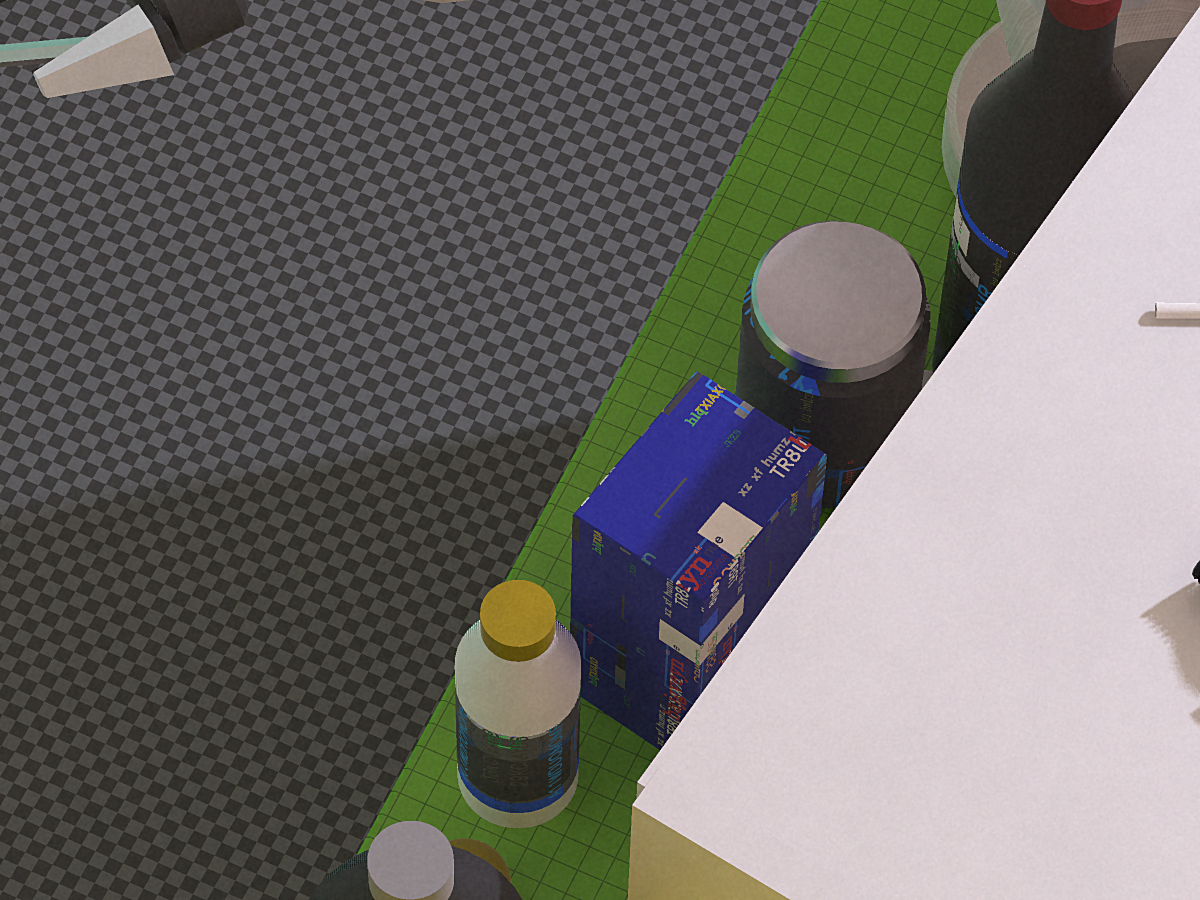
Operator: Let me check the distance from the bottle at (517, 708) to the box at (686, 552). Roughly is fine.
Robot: 0.1 m
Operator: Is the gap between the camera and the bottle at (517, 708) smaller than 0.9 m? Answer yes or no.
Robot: No
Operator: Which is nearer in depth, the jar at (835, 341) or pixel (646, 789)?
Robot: Pixel (646, 789)
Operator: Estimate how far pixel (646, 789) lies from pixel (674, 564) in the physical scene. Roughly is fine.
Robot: 0.2 m
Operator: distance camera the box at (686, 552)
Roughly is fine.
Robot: 1.9 m
